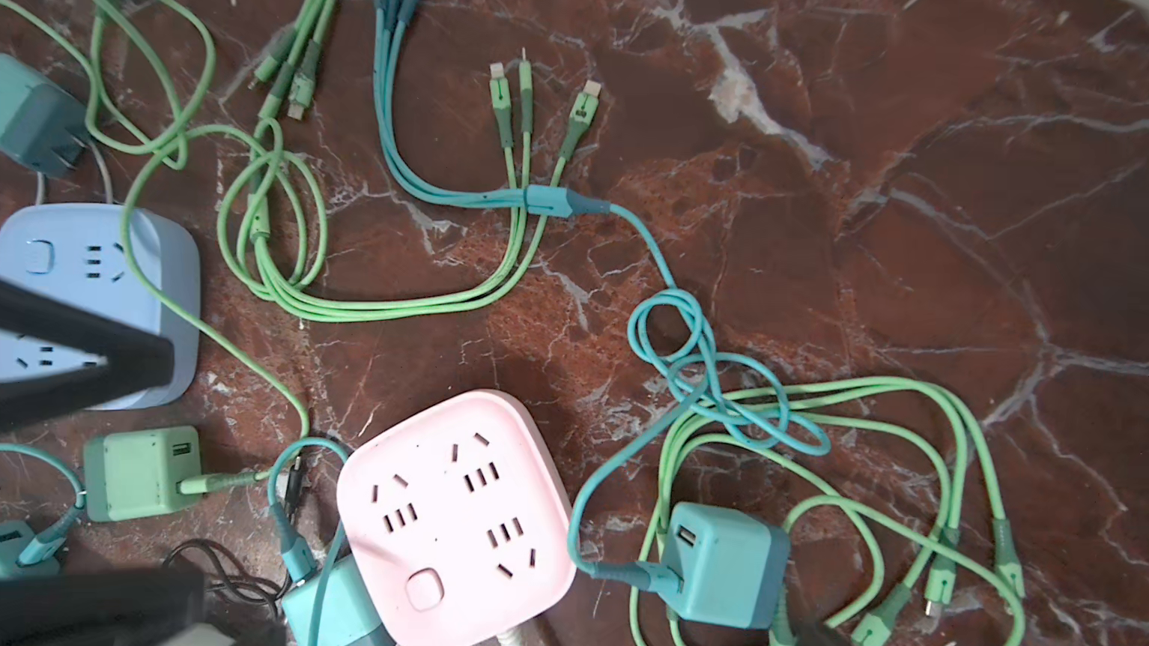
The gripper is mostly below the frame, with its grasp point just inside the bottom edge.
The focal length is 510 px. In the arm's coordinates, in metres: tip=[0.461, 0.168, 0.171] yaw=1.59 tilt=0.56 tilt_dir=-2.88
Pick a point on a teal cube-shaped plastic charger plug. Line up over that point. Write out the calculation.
Teal cube-shaped plastic charger plug: pixel (724, 553)
Going straight down, the gripper lands at: (568, 510)
Offset right in the image ≈ 0.062 m
Offset up in the image ≈ -0.016 m
Image right, in the arm's axes = (cos(yaw), sin(yaw)) = (cos(1.59), sin(1.59)) = (-0.019, 1.000)
Image up, in the arm's axes = (-sin(yaw), cos(yaw)) = (-1.000, -0.019)
Move = offset right × image right + offset up × image up = 0.062 × (-0.019, 1.000) + (-0.016) × (-1.000, -0.019) = (0.015, 0.062) m
New position = tip + move = (0.461, 0.168) + (0.015, 0.062) = (0.476, 0.230) m
Length of the move = √(0.015² + 0.062²) = 0.064 m
Lined up before moving (within 0.02 m)? 0.064 ≥ 0.02, so no
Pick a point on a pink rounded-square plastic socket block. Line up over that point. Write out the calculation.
Pink rounded-square plastic socket block: pixel (449, 494)
Going straight down, the gripper lands at: (568, 510)
Offset right in the image ≈ -0.055 m
Offset up in the image ≈ 0.002 m
Image right, in the arm's axes = (cos(yaw), sin(yaw)) = (cos(1.59), sin(1.59)) = (-0.019, 1.000)
Image up, in the arm's axes = (-sin(yaw), cos(yaw)) = (-1.000, -0.019)
Move = offset right × image right + offset up × image up = -0.055 × (-0.019, 1.000) + 0.002 × (-1.000, -0.019) = (-0.001, -0.055) m
New position = tip + move = (0.461, 0.168) + (-0.001, -0.055) = (0.460, 0.113) m
Length of the move = √((-0.001)² + (-0.055)²) = 0.055 m
Lined up before moving (within 0.02 m)? 0.055 ≥ 0.02, so no
